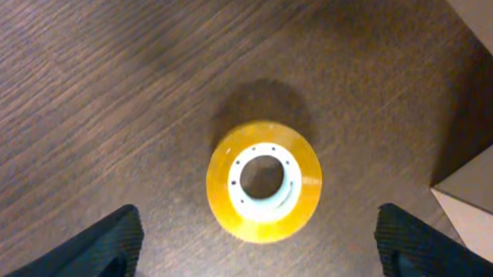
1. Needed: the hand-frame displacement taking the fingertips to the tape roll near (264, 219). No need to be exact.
2mm right, 33mm down, 32mm forward
